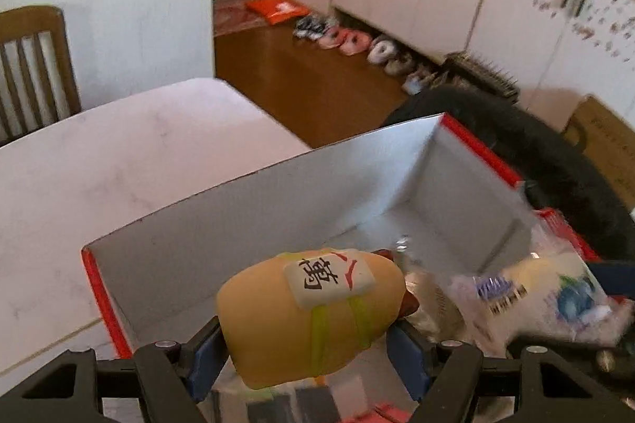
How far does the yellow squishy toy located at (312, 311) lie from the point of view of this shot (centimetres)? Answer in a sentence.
The estimated depth of the yellow squishy toy located at (312, 311) from the camera is 11.0 cm.

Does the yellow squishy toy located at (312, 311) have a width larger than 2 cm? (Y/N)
Y

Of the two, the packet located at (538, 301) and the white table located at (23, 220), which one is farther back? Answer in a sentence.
Between the white table located at (23, 220) and the packet located at (538, 301), the one that lies farther from the camera is the white table.

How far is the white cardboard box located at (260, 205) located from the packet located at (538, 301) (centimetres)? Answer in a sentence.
The actual distance between the white cardboard box located at (260, 205) and the packet located at (538, 301) is close to 17.1 cm.

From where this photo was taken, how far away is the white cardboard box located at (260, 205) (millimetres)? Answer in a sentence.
The z-distance from the camera to the white cardboard box located at (260, 205) is 247 mm.

